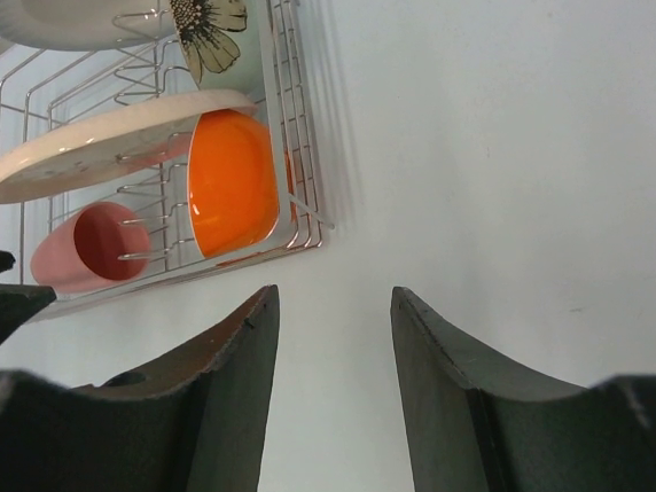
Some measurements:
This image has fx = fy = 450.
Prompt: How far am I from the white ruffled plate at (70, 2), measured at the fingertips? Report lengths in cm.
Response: ~37.3cm

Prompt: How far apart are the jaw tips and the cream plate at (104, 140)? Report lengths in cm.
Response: ~17.8cm

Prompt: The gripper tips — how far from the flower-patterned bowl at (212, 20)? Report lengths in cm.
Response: ~25.2cm

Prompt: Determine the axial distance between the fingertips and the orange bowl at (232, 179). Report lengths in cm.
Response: ~12.8cm

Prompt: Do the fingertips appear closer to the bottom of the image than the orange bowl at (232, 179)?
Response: yes

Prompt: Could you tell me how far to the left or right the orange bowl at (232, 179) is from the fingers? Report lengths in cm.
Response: 6.5cm left

